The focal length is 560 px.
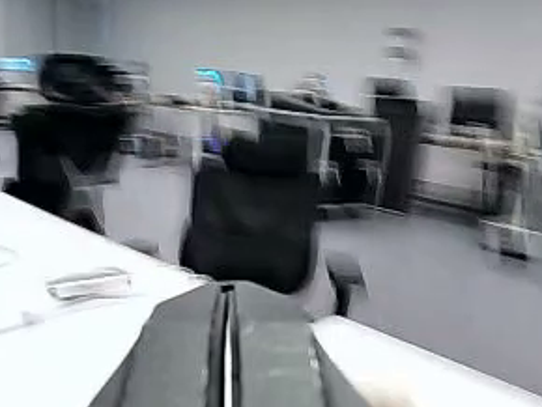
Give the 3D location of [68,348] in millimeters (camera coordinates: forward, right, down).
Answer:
(612, -230, 164)

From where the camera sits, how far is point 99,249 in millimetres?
958

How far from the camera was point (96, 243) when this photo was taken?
0.992 meters

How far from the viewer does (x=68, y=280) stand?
2.613 feet

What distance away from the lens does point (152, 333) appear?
3.03 inches

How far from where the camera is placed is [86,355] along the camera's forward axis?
60.4cm

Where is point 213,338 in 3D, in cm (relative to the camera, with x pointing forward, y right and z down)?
(7.6, -0.8, 1.9)

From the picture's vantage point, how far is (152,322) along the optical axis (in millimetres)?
80

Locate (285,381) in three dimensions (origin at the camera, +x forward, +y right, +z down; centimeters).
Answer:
(6.8, 0.2, 2.2)

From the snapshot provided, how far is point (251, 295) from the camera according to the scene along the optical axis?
8.9 centimetres

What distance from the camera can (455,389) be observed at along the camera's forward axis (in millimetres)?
657

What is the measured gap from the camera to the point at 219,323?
0.080 metres
